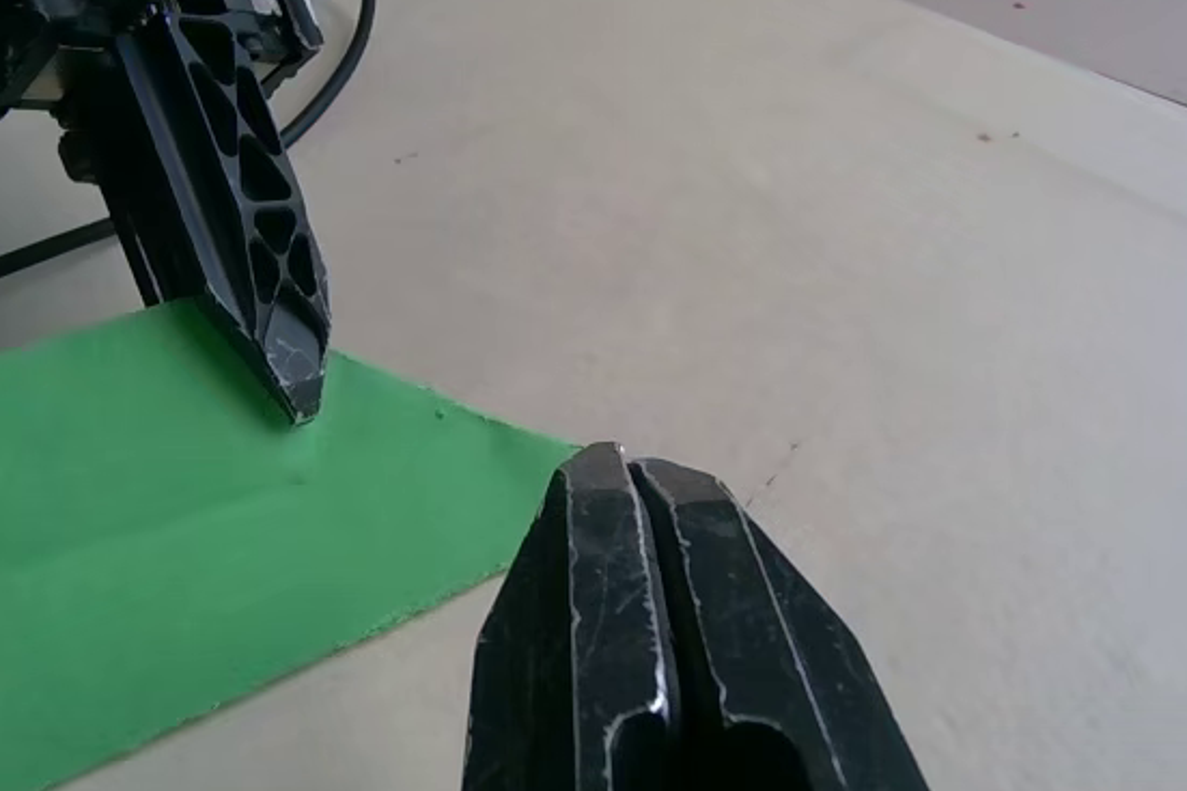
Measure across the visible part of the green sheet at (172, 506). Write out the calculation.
Real span ≈ 7.2 cm
Opposite edges: (92, 330), (254, 687)
Span in the image = √((254 − 92)² + (687 − 330)²) = 392 px
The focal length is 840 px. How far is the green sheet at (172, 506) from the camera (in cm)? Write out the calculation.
Distance from the camera = focal length × real span / span in the image = 840 × 7.2 / 392 = 15.4 cm
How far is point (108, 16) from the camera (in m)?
0.145
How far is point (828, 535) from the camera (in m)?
0.161
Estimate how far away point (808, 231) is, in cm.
20.7
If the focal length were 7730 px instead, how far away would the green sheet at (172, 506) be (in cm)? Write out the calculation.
Distance from the camera = focal length × real span / span in the image = 7730 × 7.2 / 392 = 142.0 cm
